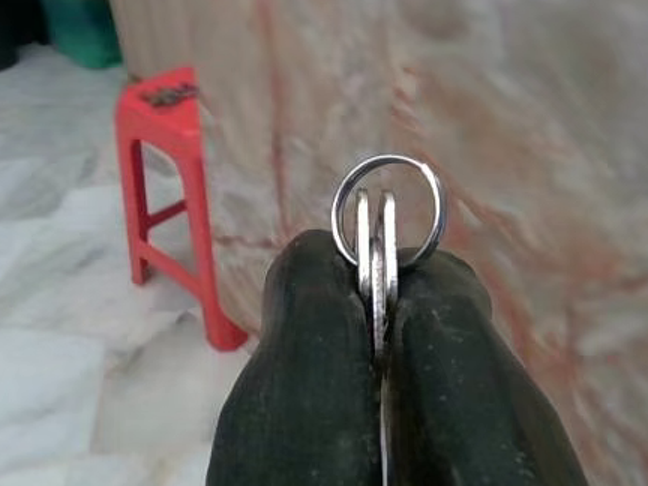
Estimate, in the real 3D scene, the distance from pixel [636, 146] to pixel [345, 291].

Roughly 371 mm.

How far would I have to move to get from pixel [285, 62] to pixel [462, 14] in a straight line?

Just about 200 mm.

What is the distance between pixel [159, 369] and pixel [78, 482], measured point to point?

~224 mm

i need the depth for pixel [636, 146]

That's 385 mm.

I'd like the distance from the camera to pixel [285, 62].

Close to 572 mm.

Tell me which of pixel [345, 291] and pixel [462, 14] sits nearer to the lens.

Pixel [345, 291], I think.

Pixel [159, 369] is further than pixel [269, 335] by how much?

The gap is 992 mm.

